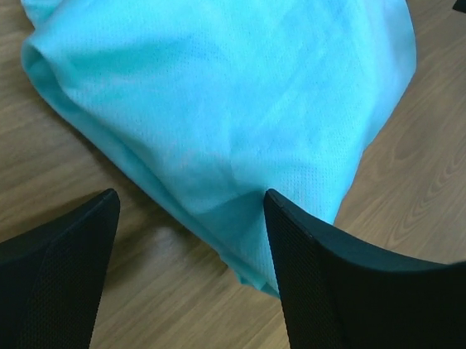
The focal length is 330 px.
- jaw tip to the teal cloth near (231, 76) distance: 0.06m
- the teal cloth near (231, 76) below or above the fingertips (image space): above
